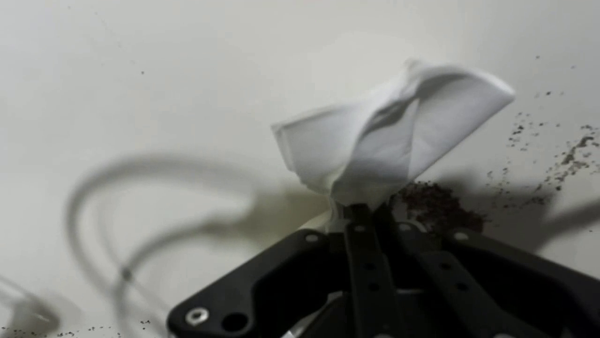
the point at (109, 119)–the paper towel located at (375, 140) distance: 11.2 cm
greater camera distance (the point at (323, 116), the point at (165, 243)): the point at (165, 243)
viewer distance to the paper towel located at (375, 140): 13.7 cm
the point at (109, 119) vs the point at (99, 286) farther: the point at (99, 286)
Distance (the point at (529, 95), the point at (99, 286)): 23.7 cm
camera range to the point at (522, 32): 13.6 cm
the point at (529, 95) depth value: 14.8 cm
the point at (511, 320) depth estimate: 7.5 cm
